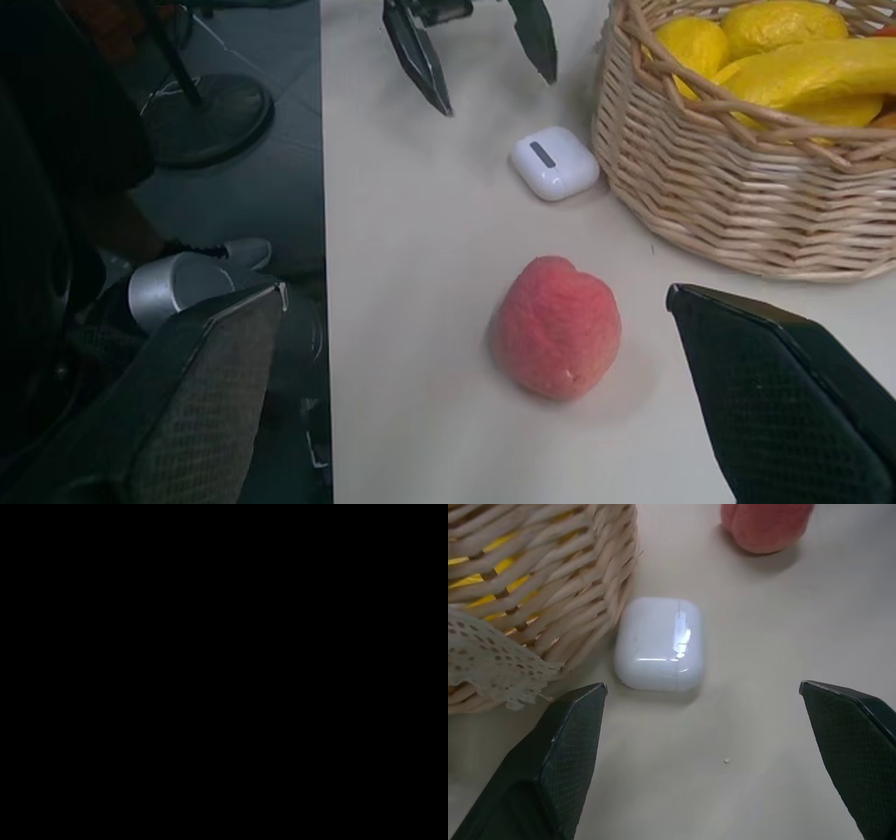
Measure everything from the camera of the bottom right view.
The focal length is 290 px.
distance from the spot at pixel 531,518 to the spot at pixel 707,548?
A: 27.5 cm
B: 15.7 cm
C: 9.0 cm
B
Please tell me the depth of the earbud case at 659,644 as seen from the camera.
A: 14.6 cm
B: 31.0 cm
A
how far between the earbud case at 659,644 and the spot at pixel 640,657
A: 1.2 cm
B: 2.2 cm
A
How much distance lies between the spot at pixel 564,630 and the spot at pixel 700,721, point to point?
A: 7.9 cm
B: 1.9 cm
C: 16.2 cm
D: 3.9 cm
A
Find the depth of the spot at pixel 669,648.
A: 14.5 cm
B: 6.8 cm
C: 21.2 cm
D: 10.0 cm
A
How much distance lies between the spot at pixel 669,648 and the spot at pixel 683,725, point to point?
A: 4.0 cm
B: 8.7 cm
A
